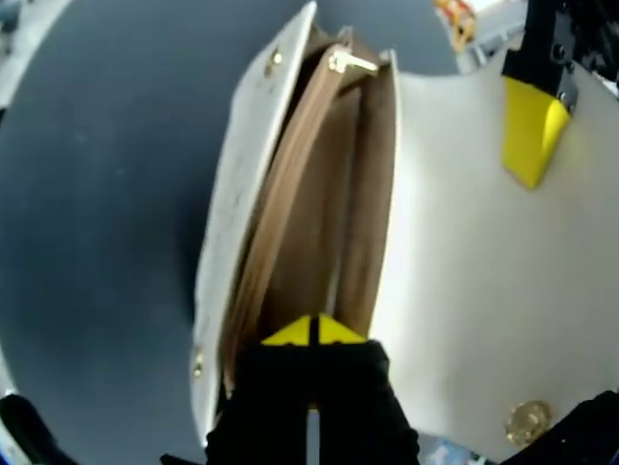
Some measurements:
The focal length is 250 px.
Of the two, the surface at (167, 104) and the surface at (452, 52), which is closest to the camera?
The surface at (167, 104), by the look of it.
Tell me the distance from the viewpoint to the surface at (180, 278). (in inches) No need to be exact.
I'd say 7 inches.
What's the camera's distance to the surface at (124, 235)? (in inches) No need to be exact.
The surface at (124, 235) sits about 6 inches away.
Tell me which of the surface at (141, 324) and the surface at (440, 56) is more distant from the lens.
Farther: the surface at (440, 56)
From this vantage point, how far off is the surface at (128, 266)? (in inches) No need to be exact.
It's 6 inches away.
